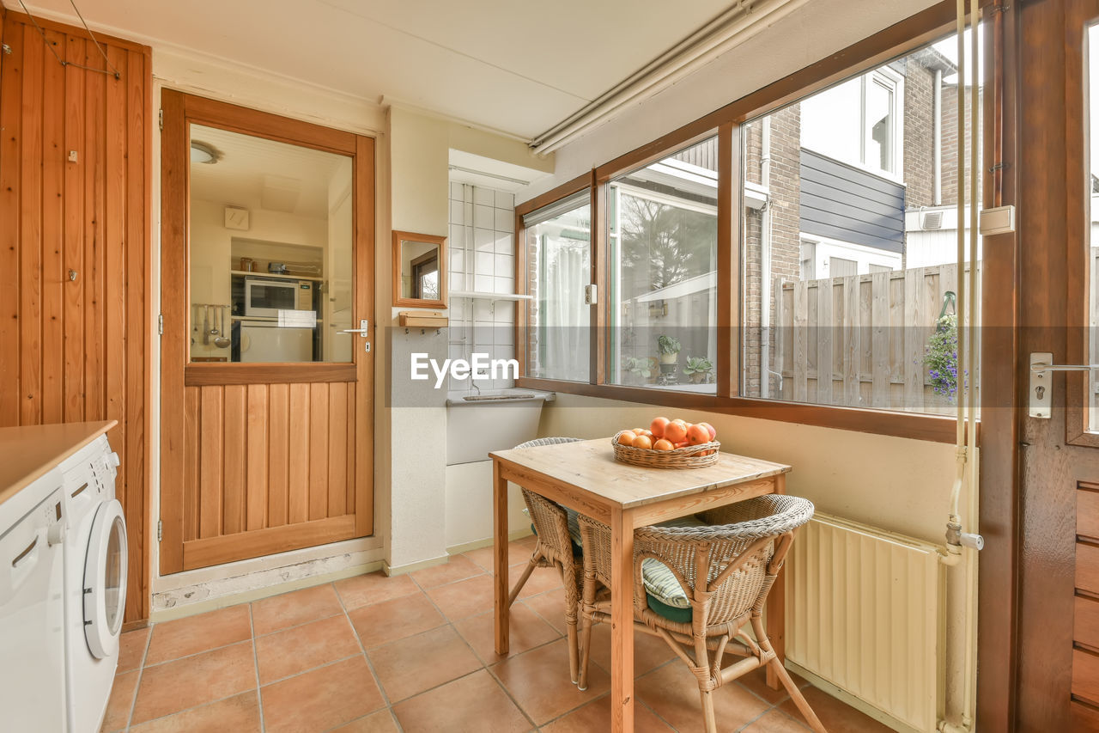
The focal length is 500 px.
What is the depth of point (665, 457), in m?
1.801
